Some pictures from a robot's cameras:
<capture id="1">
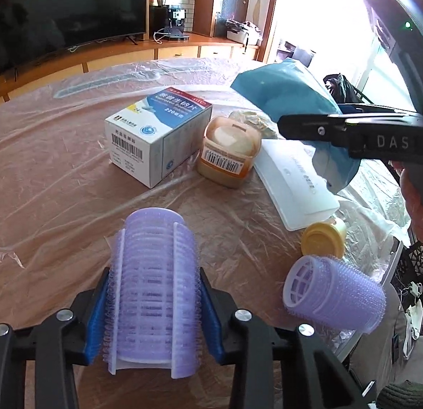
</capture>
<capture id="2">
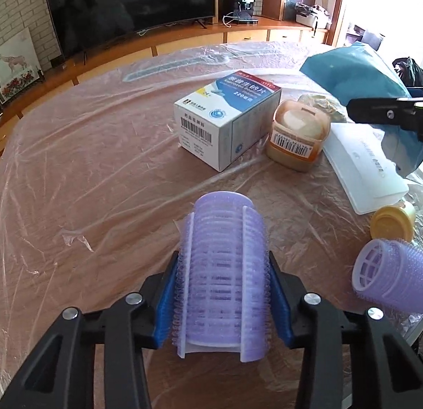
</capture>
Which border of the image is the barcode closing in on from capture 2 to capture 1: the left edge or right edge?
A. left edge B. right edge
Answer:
A
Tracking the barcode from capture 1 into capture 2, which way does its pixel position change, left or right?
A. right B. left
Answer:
A
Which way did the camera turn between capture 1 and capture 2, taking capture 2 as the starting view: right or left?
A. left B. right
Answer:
B
